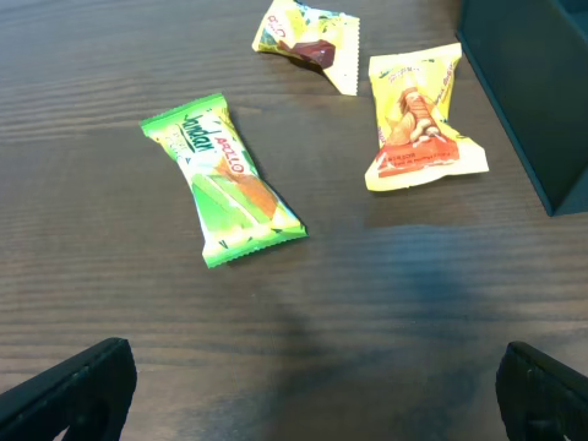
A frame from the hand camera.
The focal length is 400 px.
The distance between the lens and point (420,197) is 23.4 cm.
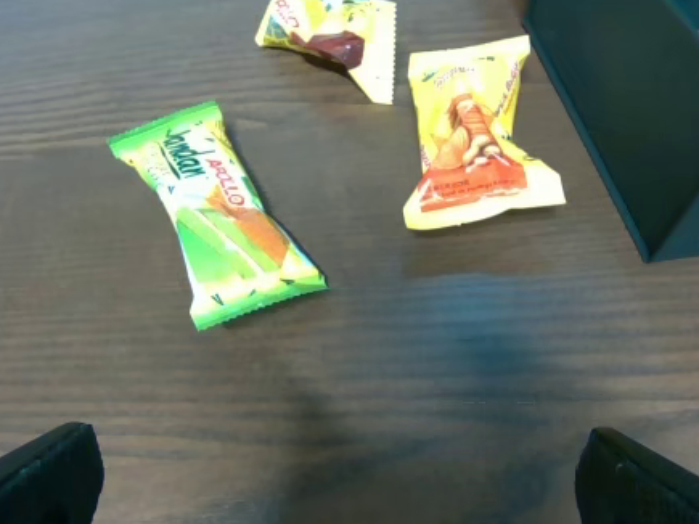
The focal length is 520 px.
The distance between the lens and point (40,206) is 27.7 cm.
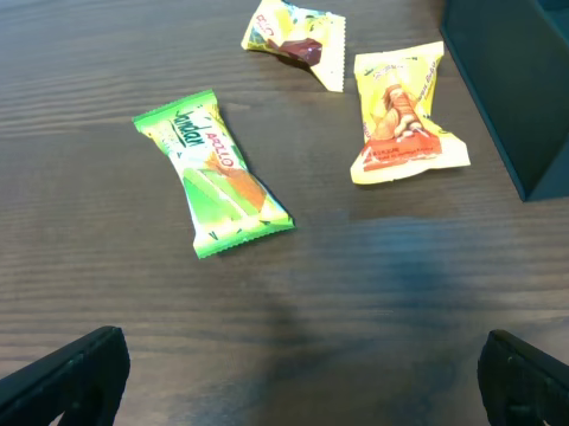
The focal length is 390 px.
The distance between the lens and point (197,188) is 22.2 cm.
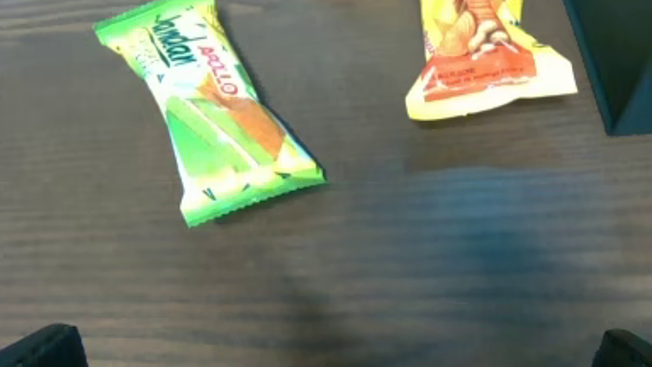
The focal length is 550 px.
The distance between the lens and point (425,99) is 21.9 cm.
